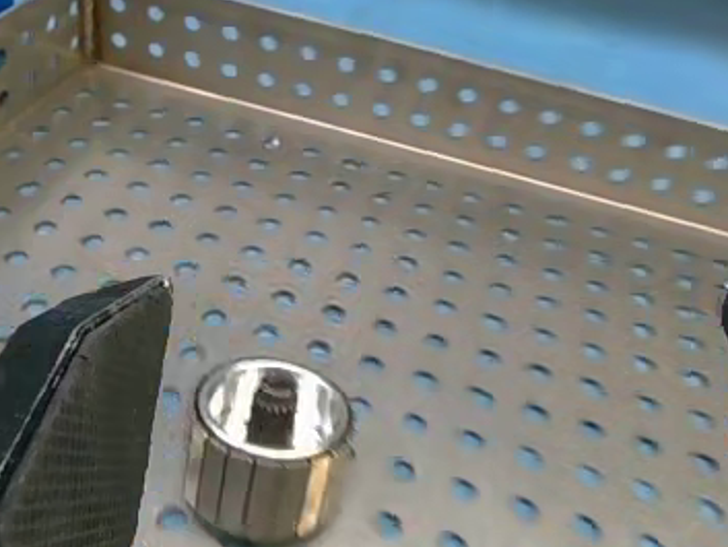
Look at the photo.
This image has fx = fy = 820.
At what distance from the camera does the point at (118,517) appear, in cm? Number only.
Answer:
8.3
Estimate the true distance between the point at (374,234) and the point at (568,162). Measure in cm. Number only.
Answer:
8.7
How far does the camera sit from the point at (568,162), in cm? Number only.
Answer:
30.7
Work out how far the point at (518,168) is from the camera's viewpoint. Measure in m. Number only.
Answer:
0.311
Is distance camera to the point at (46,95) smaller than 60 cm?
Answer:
Yes.
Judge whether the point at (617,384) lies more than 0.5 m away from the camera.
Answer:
No.
